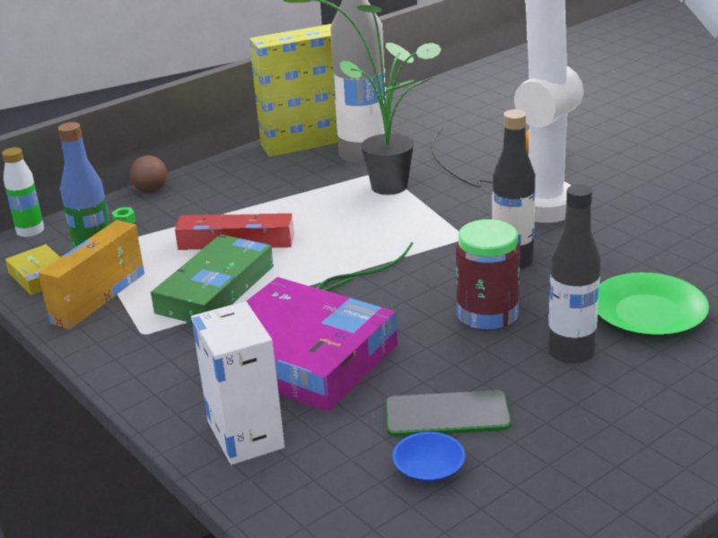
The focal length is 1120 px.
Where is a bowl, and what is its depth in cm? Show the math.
Location: (428, 456)
Edges: (393, 456), (464, 456)
Size in pixels = 464 - 393 = 71 px
True size ≈ 8.0 cm
Distance = focal length * true size / size in pixels = 1120 * 8.0 / 71 = 126.2 cm
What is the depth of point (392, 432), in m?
1.308
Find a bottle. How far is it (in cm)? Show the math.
Location: (21, 194)
Edges: (10, 148), (31, 235)
Size in pixels = sqrt((31 - 10)^2 + (235 - 148)^2) = 89 px
True size ≈ 14.4 cm
Distance = focal length * true size / size in pixels = 1120 * 14.4 / 89 = 181.2 cm
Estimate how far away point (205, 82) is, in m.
2.054
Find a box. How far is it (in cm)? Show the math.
Location: (91, 273)
Edges: (45, 306), (139, 244)
Size in pixels = sqrt((139 - 45)^2 + (306 - 244)^2) = 113 px
True size ≈ 16.8 cm
Distance = focal length * true size / size in pixels = 1120 * 16.8 / 113 = 166.5 cm
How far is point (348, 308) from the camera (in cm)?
145.9
